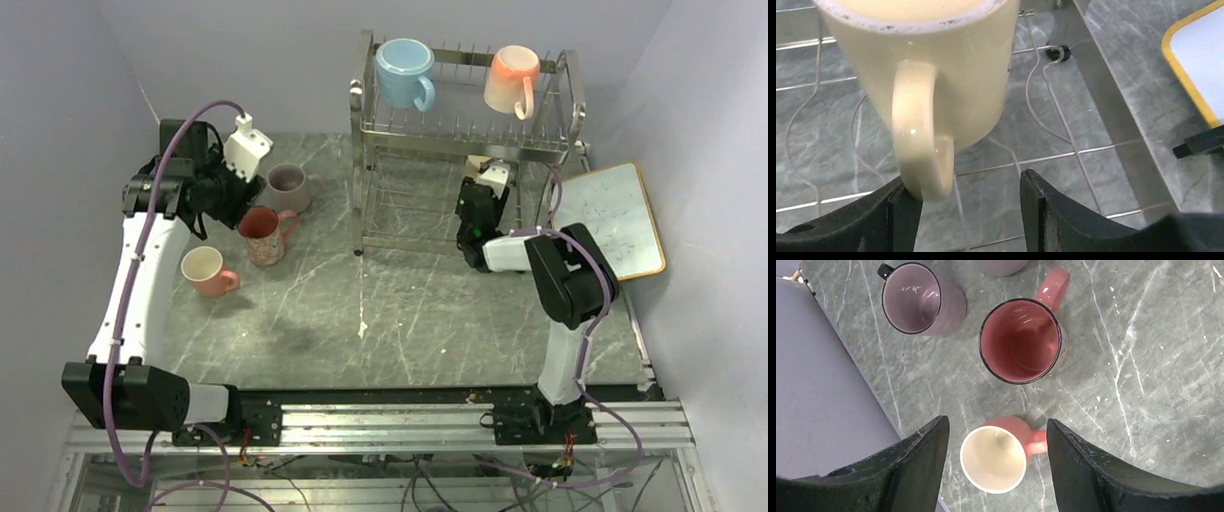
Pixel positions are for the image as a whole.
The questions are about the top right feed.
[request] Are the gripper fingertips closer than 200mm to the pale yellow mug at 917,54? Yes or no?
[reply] yes
